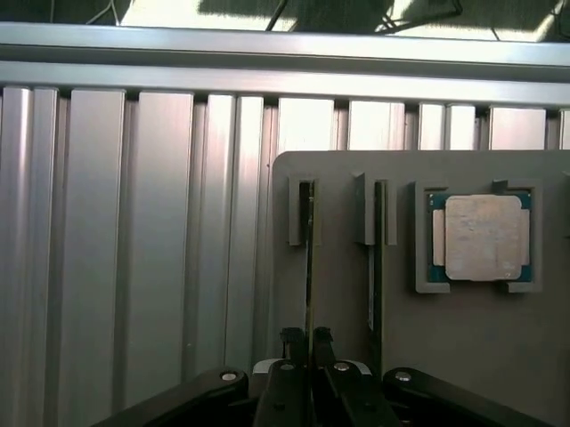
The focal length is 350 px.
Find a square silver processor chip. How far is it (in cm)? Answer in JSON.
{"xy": [481, 237], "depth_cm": 17.4}
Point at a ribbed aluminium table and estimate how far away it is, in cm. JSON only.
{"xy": [134, 249], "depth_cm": 19.9}
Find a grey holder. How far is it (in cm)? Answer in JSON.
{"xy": [463, 329], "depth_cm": 18.7}
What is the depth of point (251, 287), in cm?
19.7
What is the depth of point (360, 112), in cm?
19.7
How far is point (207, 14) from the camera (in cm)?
103.3
